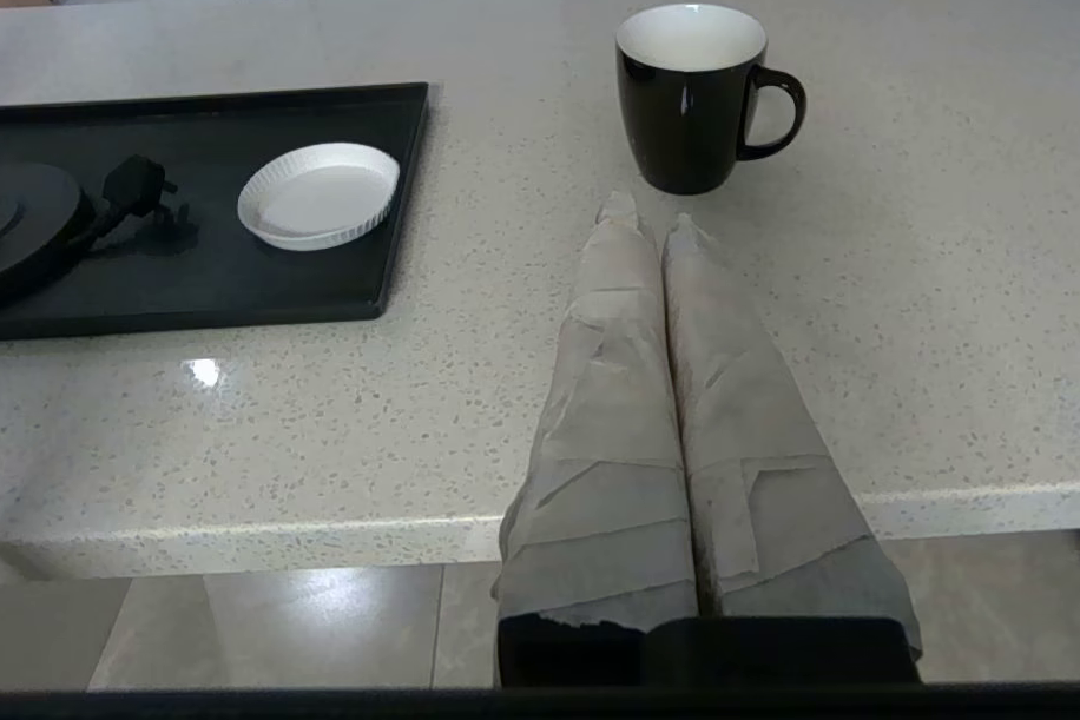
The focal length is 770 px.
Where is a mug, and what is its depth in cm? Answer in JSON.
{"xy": [696, 97], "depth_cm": 42.5}
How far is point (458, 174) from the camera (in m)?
0.506
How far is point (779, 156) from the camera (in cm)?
51.7
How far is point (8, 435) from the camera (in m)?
0.372
